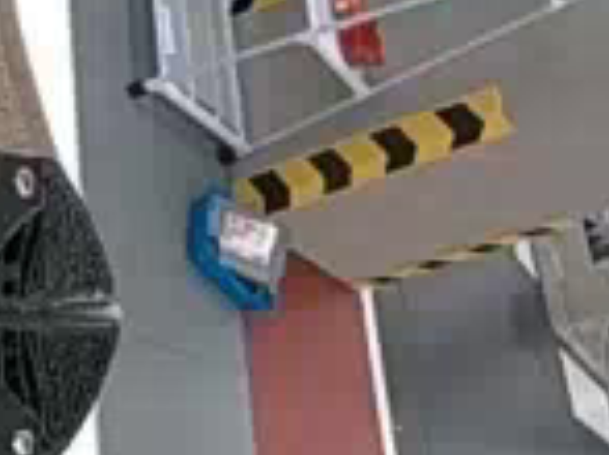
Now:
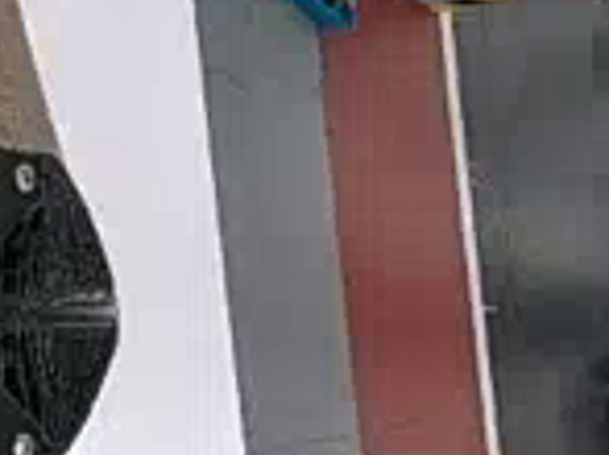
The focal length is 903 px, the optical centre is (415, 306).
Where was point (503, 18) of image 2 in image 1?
[423, 289]
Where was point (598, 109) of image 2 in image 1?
[522, 363]
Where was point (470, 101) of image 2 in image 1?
[393, 367]
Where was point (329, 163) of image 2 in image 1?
[253, 437]
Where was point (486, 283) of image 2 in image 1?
out of view
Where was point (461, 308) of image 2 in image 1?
out of view
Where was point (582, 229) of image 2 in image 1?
out of view
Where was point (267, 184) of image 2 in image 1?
out of view
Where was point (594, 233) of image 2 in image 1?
out of view
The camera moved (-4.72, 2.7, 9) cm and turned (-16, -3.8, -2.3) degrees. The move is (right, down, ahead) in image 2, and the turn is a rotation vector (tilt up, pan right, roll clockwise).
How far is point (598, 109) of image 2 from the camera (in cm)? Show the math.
Match in image 1: (522, 363)
Lens distortion: small
Corrected for the turn = (522, 363) rotated by (16, 3.8, 2.3) degrees = (589, 113)
Parallax in x = 589 - 598 = -9 px, too small to triangulate
Estimated depth ≈ 517.4 cm
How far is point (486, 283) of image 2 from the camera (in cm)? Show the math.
Match in image 1: out of view, so can't triangulate
Estimated depth ≈ 309.9 cm
